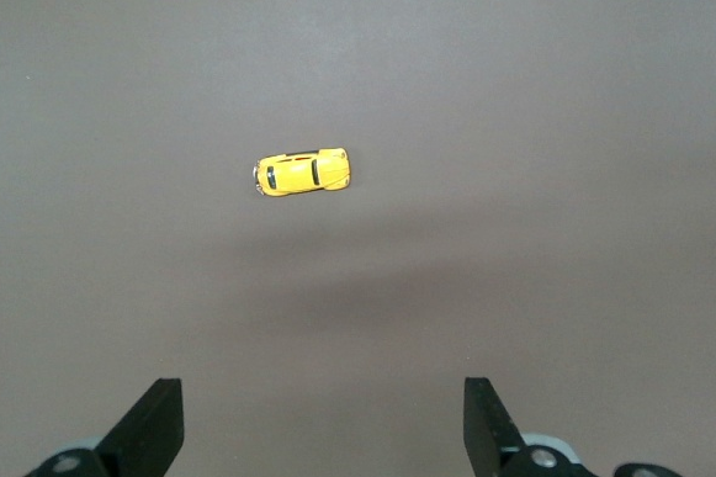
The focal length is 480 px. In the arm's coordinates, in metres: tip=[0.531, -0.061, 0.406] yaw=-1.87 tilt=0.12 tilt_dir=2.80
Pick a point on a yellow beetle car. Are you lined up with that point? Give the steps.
Yellow beetle car: at (290, 174)
Going straight down, the gripper lands at: (347, 186)
Offset right in the picture ≈ -0.062 m
Offset up in the picture ≈ 0.018 m
Picture right, in the arm's axes = (cos(yaw), sin(yaw)) = (cos(-1.87), sin(-1.87)) = (-0.295, -0.956)
Picture up, in the arm's axes = (-sin(yaw), cos(yaw)) = (0.956, -0.295)
Move = offset right * picture right + offset up * picture up = -0.062 * (-0.295, -0.956) + 0.018 * (0.956, -0.295) = (0.035, 0.054) m
Goal = tip + move = (0.531, -0.061) + (0.035, 0.054) = (0.566, -0.007) m
Length of the move = sqrt(0.035^2 + 0.054^2) = 0.064 m
Lined up (within 0.02 m)? 0.064 >= 0.02, so no
